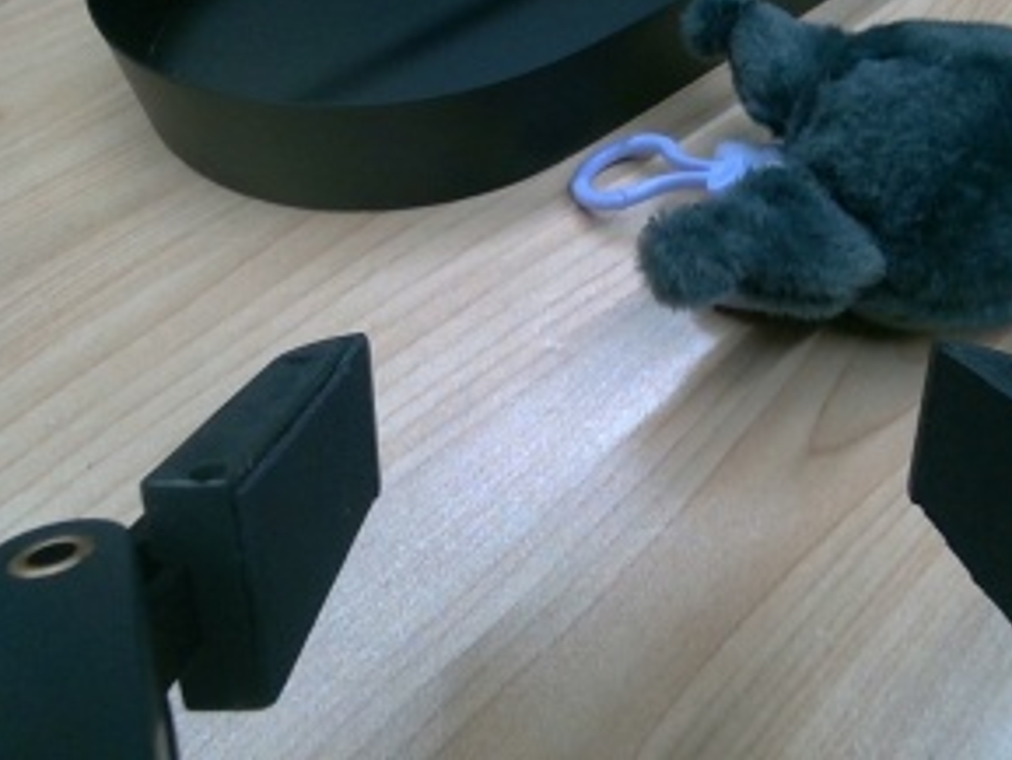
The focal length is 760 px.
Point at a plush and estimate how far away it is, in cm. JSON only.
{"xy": [929, 215], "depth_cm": 13.0}
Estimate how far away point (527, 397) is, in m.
0.152
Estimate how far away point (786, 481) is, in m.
0.140
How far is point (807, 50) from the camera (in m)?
0.168
